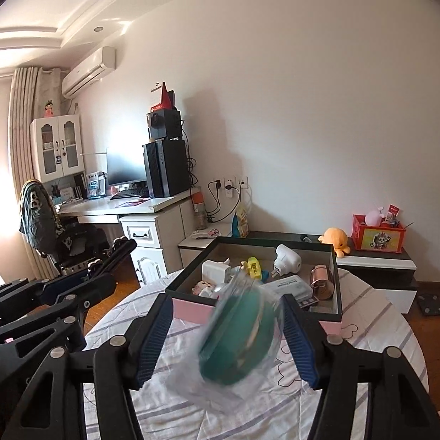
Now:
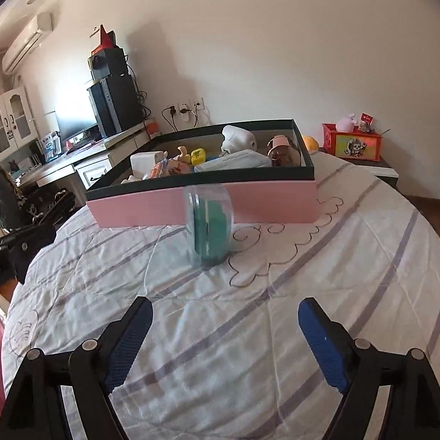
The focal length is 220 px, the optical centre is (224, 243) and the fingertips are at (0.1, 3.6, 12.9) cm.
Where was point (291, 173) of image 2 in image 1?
[326, 316]
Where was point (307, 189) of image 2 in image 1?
[335, 326]
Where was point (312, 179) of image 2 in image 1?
[340, 321]
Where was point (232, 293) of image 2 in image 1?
[279, 390]
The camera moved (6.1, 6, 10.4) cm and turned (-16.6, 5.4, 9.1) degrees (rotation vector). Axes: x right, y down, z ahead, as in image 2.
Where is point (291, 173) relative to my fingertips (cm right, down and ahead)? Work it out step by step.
In image 1: (326, 316)
Lens distortion: too large to triangulate
Depth by eye ≈ 18.0 cm
Right of the camera ≈ 5.9 cm
Down from the camera ≈ -6.1 cm
Offset = (right, down, depth) - fingertips = (5.9, -6.1, 18.0) - (0.1, 3.6, 12.9) = (5.8, -9.7, 5.1) cm
Between the fingers? no
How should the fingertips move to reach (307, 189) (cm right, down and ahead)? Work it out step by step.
In image 1: (335, 326)
Lens distortion: too large to triangulate
Depth by eye ≈ 18.4 cm
Right of the camera ≈ 7.5 cm
Down from the camera ≈ -4.8 cm
Offset = (right, down, depth) - fingertips = (7.5, -4.8, 18.4) - (0.1, 3.6, 12.9) = (7.4, -8.4, 5.5) cm
Between the fingers? no
